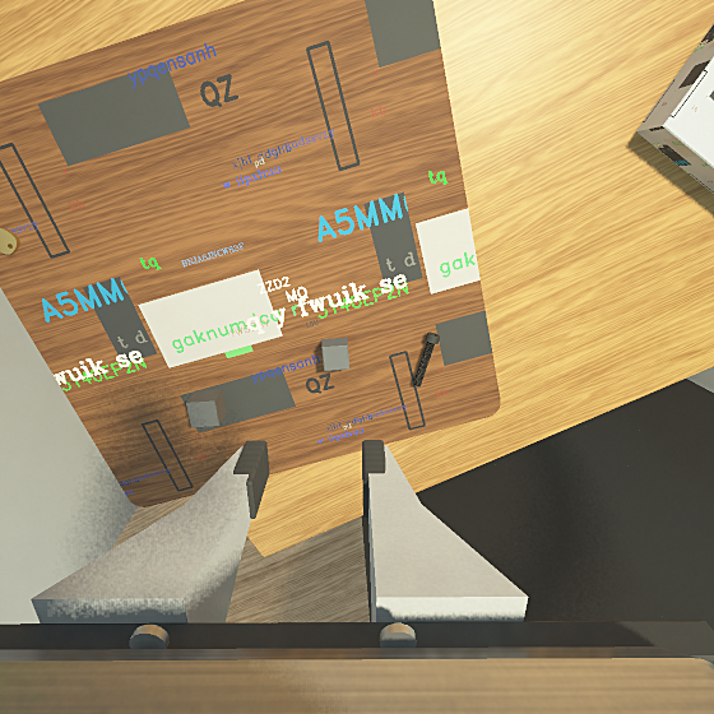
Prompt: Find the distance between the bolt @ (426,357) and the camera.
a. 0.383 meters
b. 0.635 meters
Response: a.

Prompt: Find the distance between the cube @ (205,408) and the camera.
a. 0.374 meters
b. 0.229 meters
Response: a.

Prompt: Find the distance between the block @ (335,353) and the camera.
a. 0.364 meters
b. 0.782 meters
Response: a.

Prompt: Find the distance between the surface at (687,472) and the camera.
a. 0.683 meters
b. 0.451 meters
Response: a.

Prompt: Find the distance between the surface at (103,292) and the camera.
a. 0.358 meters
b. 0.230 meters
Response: a.

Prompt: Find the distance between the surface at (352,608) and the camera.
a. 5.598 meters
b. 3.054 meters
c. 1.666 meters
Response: c.

